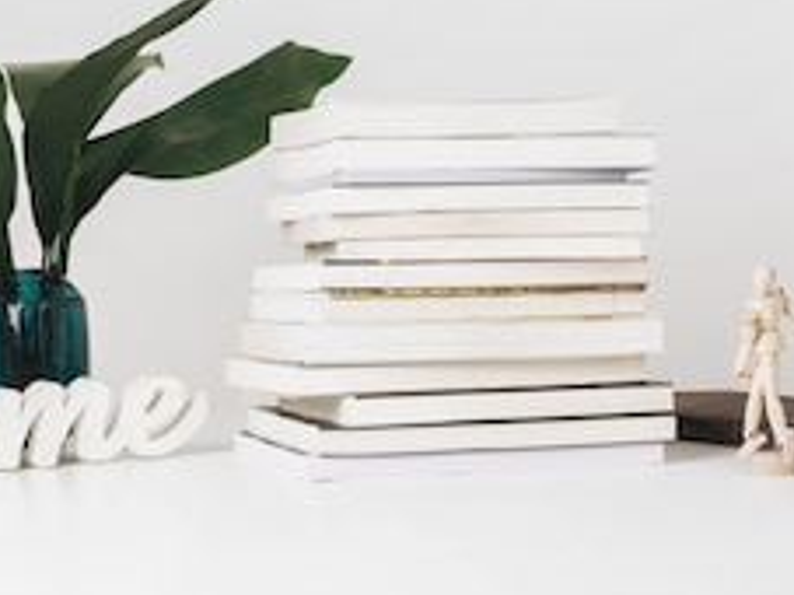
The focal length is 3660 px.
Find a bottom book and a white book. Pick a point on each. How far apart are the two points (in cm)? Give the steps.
Bottom book: pixel (442, 460), depth ≈ 200.5 cm
White book: pixel (456, 435), depth ≈ 200.7 cm
Offset in the image plane ≈ 1.5 cm
Depth offset = 200.7 - 200.5 = 0.2 cm
Straight-line distance = sqrt(offset in the image plane^2 + depth offset^2) = sqrt(1.5^2 + 0.2^2) = 1.5 cm
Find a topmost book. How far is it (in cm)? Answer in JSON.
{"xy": [438, 120], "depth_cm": 203.6}
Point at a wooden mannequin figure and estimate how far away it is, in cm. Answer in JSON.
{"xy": [767, 372], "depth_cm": 199.8}
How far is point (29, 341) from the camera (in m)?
2.133
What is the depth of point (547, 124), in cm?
204.6
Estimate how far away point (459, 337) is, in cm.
201.7
